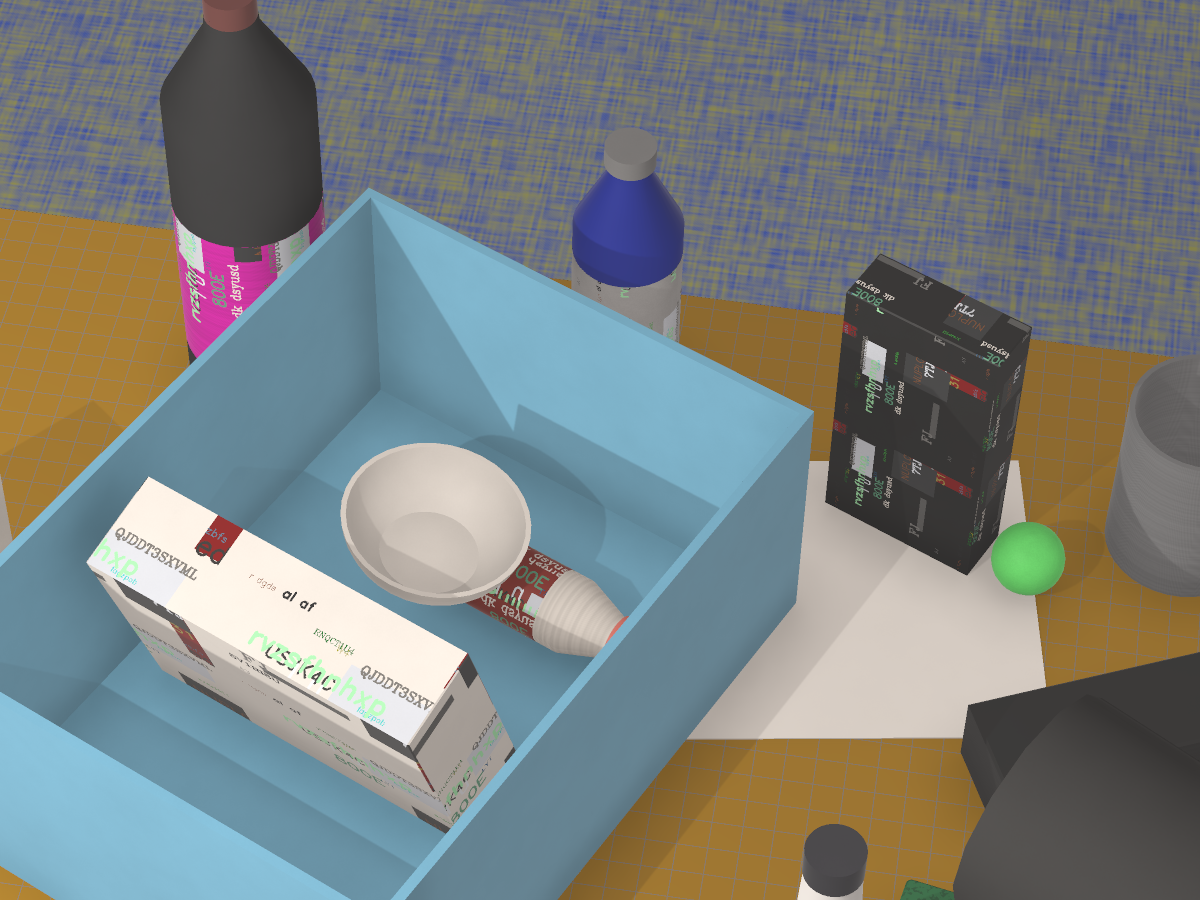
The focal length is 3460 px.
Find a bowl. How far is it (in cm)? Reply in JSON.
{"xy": [435, 523], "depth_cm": 197.6}
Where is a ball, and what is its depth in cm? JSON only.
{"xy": [1028, 558], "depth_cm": 198.8}
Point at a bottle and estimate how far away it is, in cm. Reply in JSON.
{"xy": [238, 165], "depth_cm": 192.8}
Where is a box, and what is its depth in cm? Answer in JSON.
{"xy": [303, 655], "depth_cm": 179.3}
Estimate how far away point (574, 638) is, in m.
1.953
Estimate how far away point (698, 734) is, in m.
1.952
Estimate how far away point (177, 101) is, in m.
1.924
